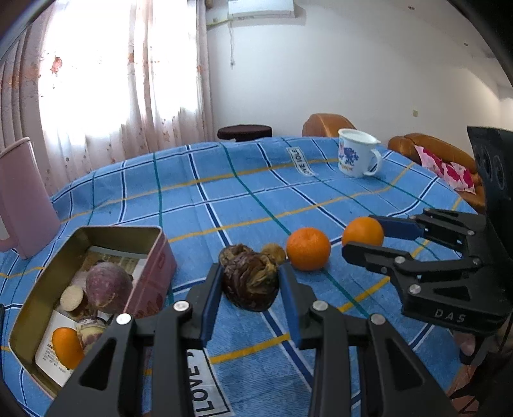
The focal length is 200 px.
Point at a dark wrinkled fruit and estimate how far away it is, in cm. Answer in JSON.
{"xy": [250, 279], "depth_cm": 10.8}
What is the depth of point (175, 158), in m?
0.38
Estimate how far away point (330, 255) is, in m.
0.21
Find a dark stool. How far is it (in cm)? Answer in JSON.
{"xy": [244, 132], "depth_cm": 190.6}
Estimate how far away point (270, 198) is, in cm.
31.8
